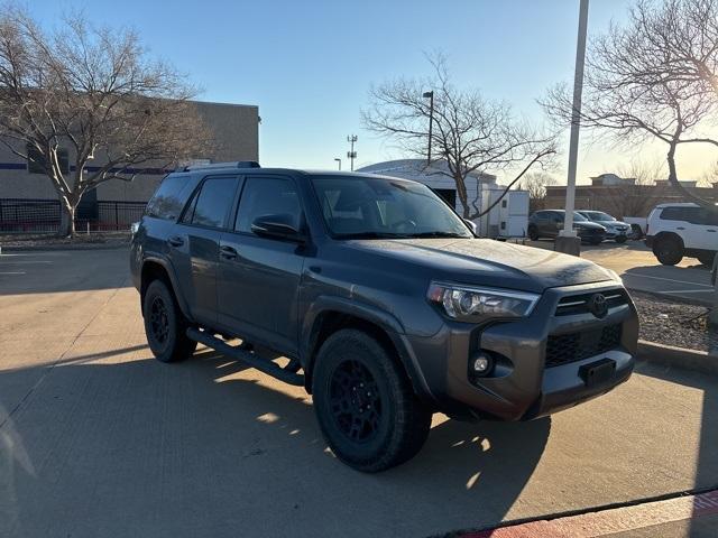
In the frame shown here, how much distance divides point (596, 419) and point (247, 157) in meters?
28.7

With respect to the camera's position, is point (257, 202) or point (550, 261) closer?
point (550, 261)

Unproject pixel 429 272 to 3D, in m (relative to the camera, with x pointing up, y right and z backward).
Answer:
(-0.02, 0.39, -3.14)

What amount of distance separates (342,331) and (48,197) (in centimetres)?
2892

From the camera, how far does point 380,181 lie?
15.4 ft

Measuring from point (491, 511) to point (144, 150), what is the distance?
1998 centimetres

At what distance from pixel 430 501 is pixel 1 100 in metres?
19.2

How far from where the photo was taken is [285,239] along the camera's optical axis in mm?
3982

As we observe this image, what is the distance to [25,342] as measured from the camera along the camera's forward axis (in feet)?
21.3

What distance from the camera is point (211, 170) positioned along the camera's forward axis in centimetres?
539

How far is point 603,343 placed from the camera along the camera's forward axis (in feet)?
11.3

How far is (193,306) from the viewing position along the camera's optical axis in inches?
205

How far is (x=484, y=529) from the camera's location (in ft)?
9.66

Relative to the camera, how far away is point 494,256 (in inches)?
141

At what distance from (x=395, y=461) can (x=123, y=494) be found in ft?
5.15

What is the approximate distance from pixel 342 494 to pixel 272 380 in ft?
7.20

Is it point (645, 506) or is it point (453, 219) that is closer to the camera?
point (645, 506)

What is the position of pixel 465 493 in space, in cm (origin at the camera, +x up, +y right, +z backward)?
(-132, 62, -332)

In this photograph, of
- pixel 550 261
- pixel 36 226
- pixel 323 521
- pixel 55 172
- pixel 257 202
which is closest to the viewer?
pixel 323 521

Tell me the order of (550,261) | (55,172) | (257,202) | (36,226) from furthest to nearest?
(36,226) > (55,172) > (257,202) > (550,261)

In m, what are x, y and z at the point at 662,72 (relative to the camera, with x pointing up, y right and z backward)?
(2.57, 3.96, -7.36)

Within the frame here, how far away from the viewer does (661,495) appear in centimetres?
336
